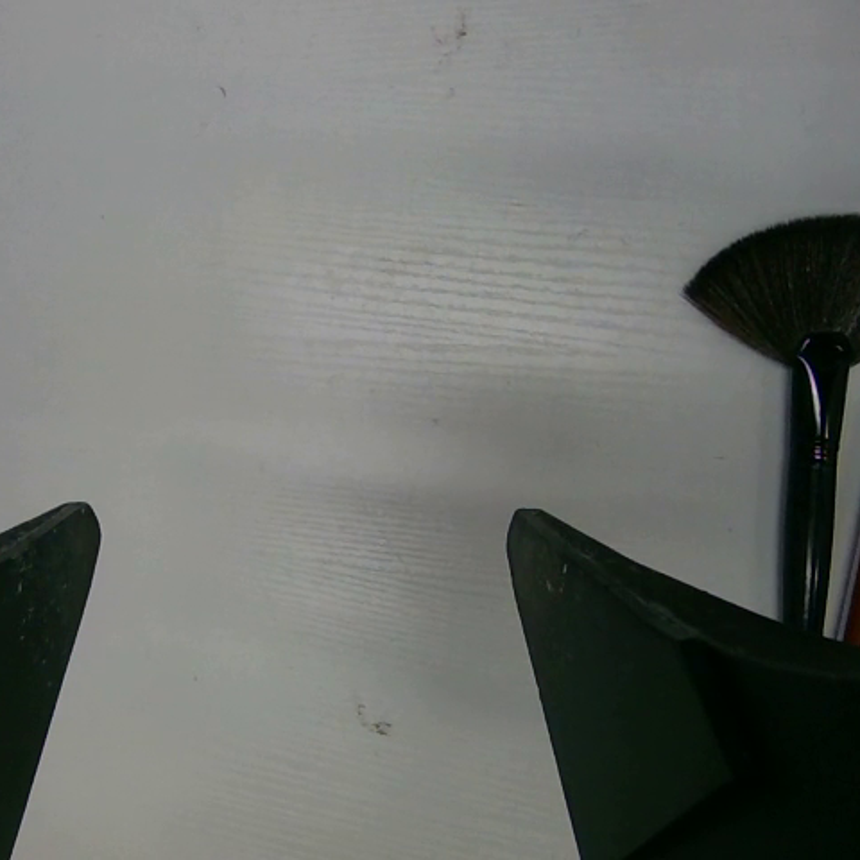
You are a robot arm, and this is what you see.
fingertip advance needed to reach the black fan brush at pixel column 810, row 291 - 103 millimeters
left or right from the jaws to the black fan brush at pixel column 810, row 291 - Right
